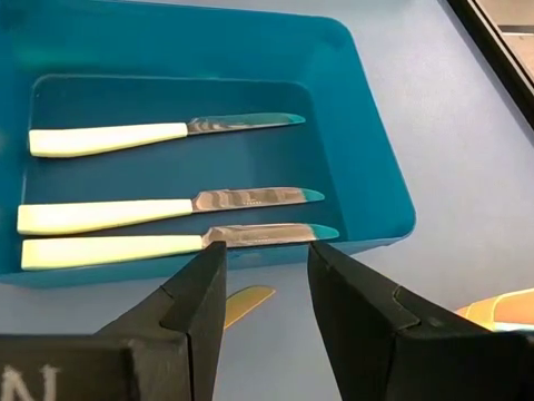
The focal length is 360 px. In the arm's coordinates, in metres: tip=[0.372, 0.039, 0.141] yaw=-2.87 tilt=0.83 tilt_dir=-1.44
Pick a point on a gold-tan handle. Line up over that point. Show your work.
Gold-tan handle: pixel (246, 300)
Going straight down, the gripper lands at: (223, 323)
Offset right in the image ≈ 0.015 m
Offset up in the image ≈ 0.017 m
Image right, in the arm's axes = (cos(yaw), sin(yaw)) = (cos(-2.87), sin(-2.87)) = (-0.963, -0.268)
Image up, in the arm's axes = (-sin(yaw), cos(yaw)) = (0.268, -0.963)
Move = offset right × image right + offset up × image up = 0.015 × (-0.963, -0.268) + 0.017 × (0.268, -0.963) = (-0.010, -0.020) m
Target = tip + move = (0.372, 0.039) + (-0.010, -0.020) = (0.362, 0.019) m
Length of the move = √((-0.010)² + (-0.020)²) = 0.022 m
Lined up already (within 0.02 m)? 0.022 ≥ 0.02, so no
